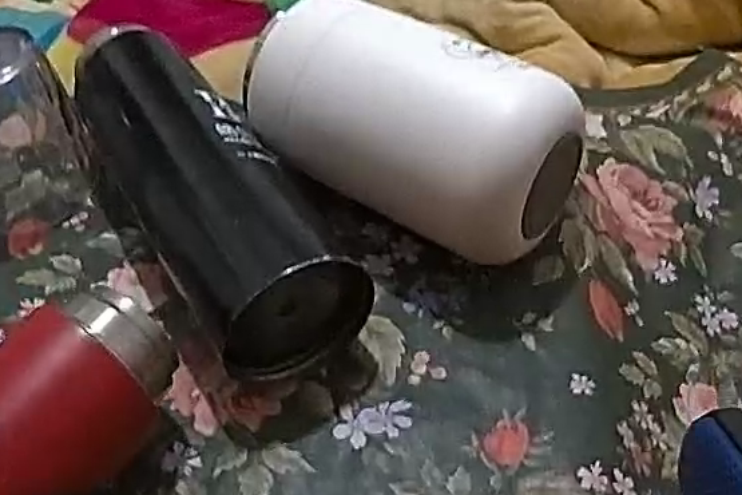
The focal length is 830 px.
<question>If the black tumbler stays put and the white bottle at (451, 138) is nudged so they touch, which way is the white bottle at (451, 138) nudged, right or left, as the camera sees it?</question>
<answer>Left.</answer>
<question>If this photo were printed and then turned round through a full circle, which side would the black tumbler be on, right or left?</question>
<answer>Left.</answer>
